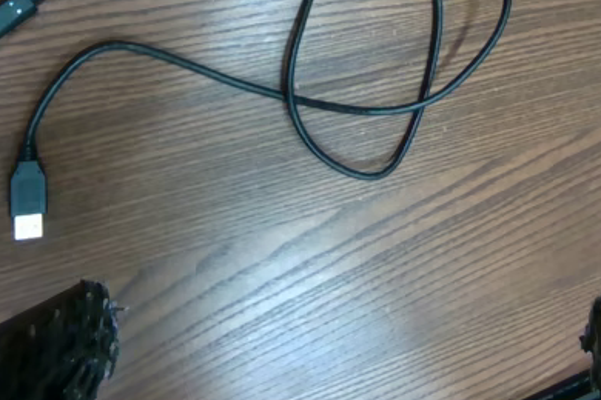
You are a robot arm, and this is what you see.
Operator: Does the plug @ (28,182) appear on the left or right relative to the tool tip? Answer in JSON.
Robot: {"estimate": "left"}
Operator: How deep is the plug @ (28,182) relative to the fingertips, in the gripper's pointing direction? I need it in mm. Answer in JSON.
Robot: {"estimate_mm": 135}
